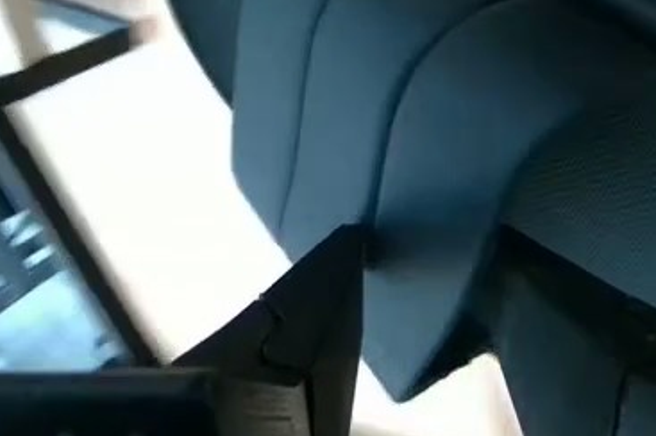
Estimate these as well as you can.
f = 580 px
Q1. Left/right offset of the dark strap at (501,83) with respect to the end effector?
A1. 12 millimeters right

